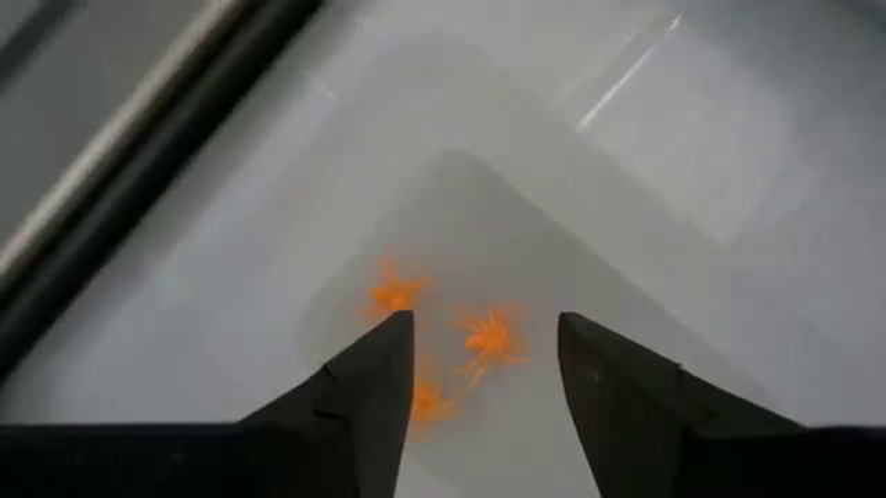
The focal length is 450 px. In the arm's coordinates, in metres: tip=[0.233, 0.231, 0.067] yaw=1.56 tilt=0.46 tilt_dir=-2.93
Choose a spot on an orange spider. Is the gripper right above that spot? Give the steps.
Orange spider: at (493, 339)
Where the gripper would land: (493, 318)
Offset right in the image ≈ 0.000 m
Offset up in the image ≈ -0.008 m
Image right, in the arm's axes = (cos(yaw), sin(yaw)) = (cos(1.56), sin(1.56)) = (0.011, 1.000)
Image up, in the arm's axes = (-sin(yaw), cos(yaw)) = (-1.000, 0.011)
Move = offset right × image right + offset up × image up = 0.000 × (0.011, 1.000) + (-0.008) × (-1.000, 0.011) = (0.008, 0.000) m
New position = tip + move = (0.233, 0.231) + (0.008, 0.000) = (0.241, 0.231) m
Distance to move = √(0.008² + 0.000²) = 0.008 m
Lined up (within 0.02 m)? 0.008 < 0.02, so yes
